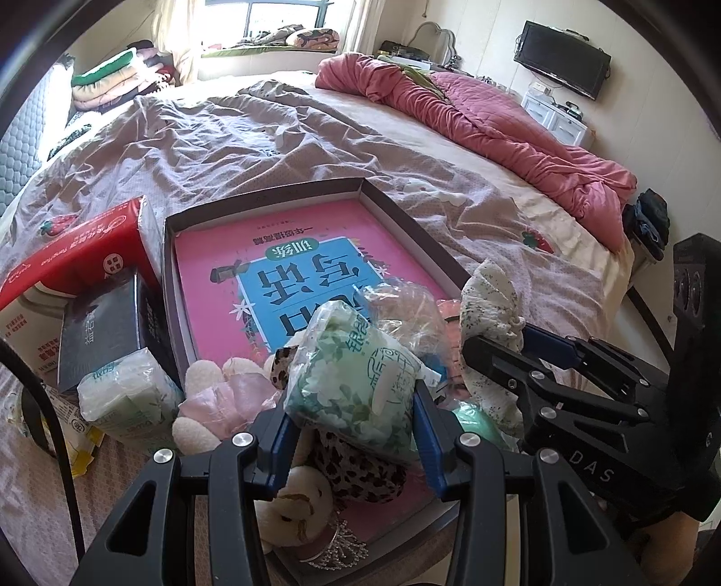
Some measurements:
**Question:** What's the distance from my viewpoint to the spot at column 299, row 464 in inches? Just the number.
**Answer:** 4.4

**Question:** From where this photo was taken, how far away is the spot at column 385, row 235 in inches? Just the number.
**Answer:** 11.0

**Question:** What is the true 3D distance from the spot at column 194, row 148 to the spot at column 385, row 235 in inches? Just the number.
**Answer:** 15.8

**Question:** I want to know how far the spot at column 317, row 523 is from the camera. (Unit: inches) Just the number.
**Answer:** 3.6

